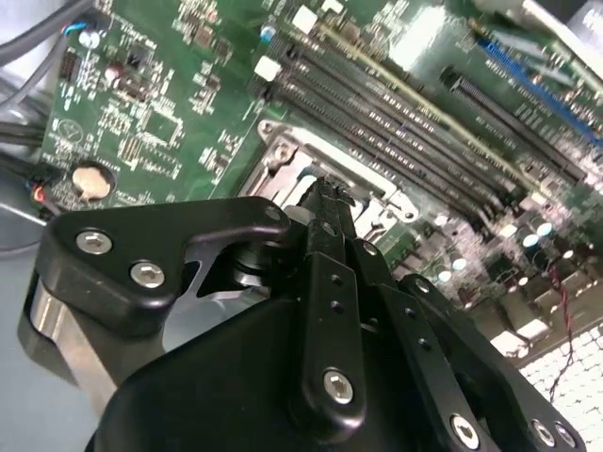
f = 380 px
pixel (x=536, y=149) camera range: 18 cm
sensor-to-pixel (x=547, y=287) distance: 23 cm
estimated depth of pixel (x=352, y=140): 19 cm
pixel (x=326, y=102) distance from viewpoint: 18 cm
depth at pixel (x=443, y=327): 10 cm
pixel (x=318, y=105) distance from lens: 18 cm
pixel (x=349, y=180) camera distance: 20 cm
